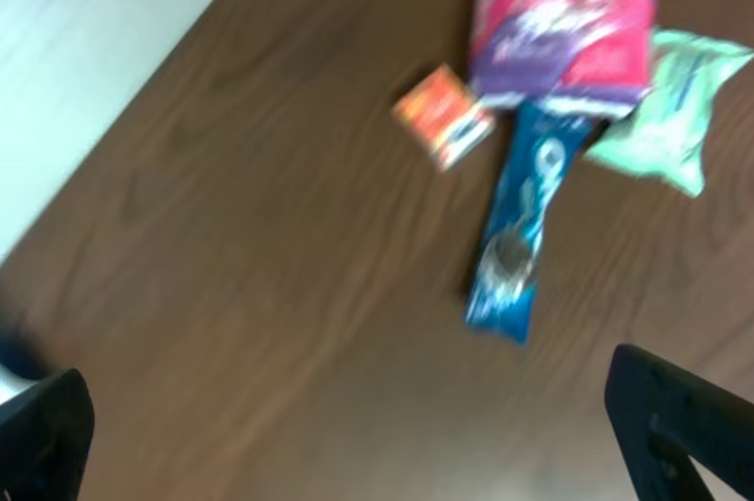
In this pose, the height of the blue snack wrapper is 0.040 meters.
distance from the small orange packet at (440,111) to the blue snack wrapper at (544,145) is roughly 0.092 meters
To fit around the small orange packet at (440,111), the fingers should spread 0.074 meters.
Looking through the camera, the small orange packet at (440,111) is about 0.449 meters away.
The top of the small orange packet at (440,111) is 0.031 meters above the tabletop.
